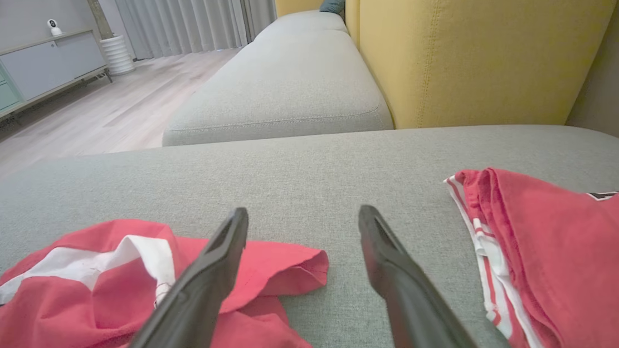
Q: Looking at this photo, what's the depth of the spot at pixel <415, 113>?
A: 569 millimeters
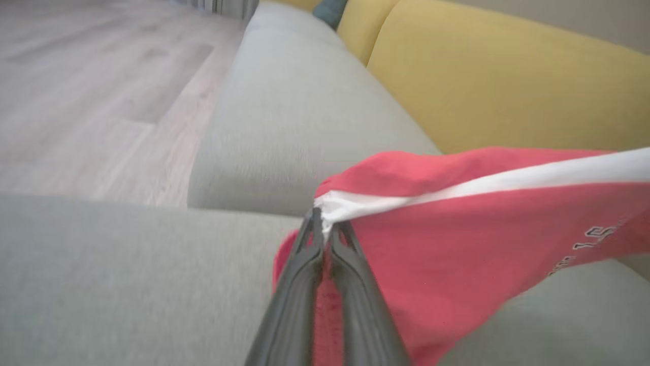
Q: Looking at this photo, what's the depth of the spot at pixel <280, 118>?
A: 472 millimeters
